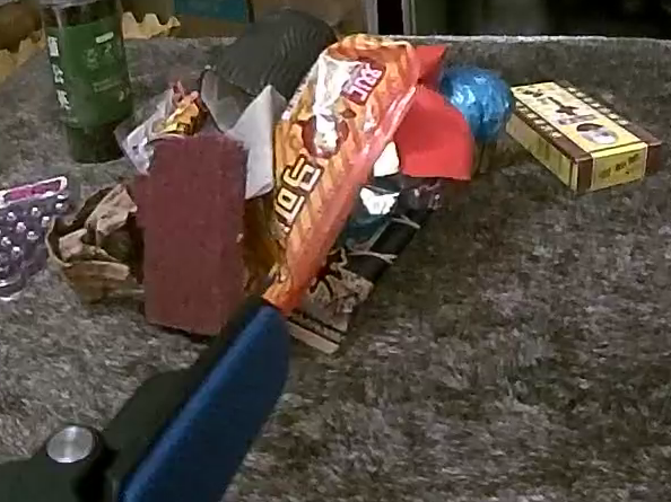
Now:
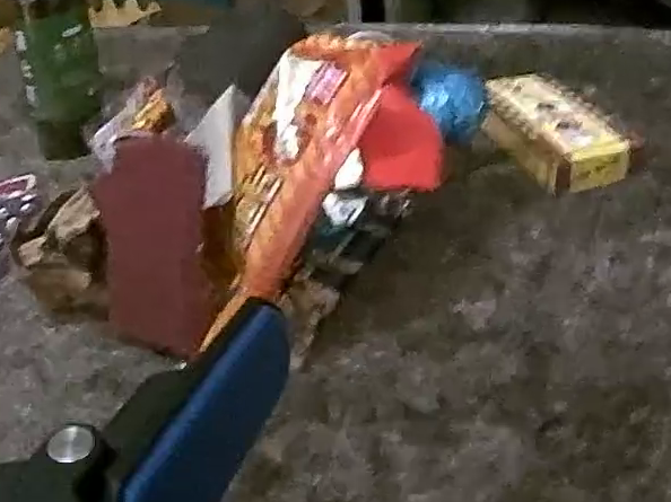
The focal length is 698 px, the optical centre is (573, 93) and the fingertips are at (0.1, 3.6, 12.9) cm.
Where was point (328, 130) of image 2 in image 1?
[366, 124]
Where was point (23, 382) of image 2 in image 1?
[60, 370]
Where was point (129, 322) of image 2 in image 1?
[165, 311]
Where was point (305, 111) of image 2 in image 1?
[343, 106]
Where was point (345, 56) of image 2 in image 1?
[380, 56]
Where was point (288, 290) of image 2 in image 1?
[324, 278]
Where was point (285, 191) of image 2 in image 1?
[324, 181]
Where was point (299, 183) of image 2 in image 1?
[338, 174]
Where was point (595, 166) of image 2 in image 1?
[616, 164]
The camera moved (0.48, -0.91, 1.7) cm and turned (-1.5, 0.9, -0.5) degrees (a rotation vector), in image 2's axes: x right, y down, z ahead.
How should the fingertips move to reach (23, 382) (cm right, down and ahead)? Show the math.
Match in image 1: (60, 370)
Lens distortion: too large to triangulate
Depth: about 20.0 cm
Right of the camera: about -22.6 cm
Down from the camera: about 11.9 cm
From the fingertips = (right, down, depth) - fingertips = (-22.6, 11.9, 20.0) - (0.1, 3.6, 12.9) = (-22.7, 8.3, 7.1) cm
Would the fingertips close on that exact spot? no
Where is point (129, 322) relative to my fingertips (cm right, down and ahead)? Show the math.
Match in image 1: (165, 311)
Lens distortion: too large to triangulate
Depth: about 23.6 cm
Right of the camera: about -18.5 cm
Down from the camera: about 9.5 cm
From the fingertips = (right, down, depth) - fingertips = (-18.5, 9.5, 23.6) - (0.1, 3.6, 12.9) = (-18.6, 5.9, 10.7) cm
Would the fingertips close on that exact spot? no
